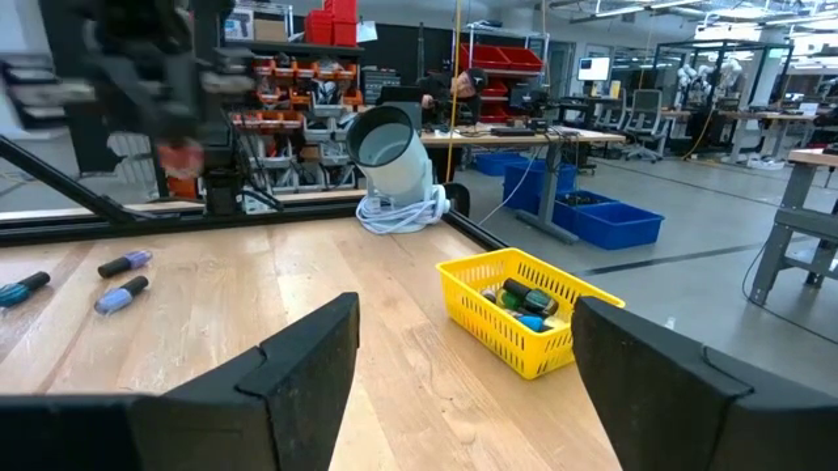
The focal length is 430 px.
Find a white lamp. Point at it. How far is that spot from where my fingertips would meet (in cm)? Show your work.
Where the fingertips would meet: pixel (462, 309), depth ≈ 10.9 cm
White lamp: pixel (402, 204), depth ≈ 70.1 cm
Forward = object depth - fingertip depth = 70.1 - 10.9 = 59.2 cm
Right of the fingertips ≈ -4.1 cm
Down from the fingertips ≈ -7.2 cm
Straight-line distance = √(forward² + right² + down²) = √(59.2² + (-4.1)² + (-7.2)²) = 59.8 cm
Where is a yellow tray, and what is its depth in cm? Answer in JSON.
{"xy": [533, 352], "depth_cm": 34.3}
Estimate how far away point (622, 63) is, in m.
4.984
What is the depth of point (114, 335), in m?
0.399
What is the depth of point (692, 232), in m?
3.169
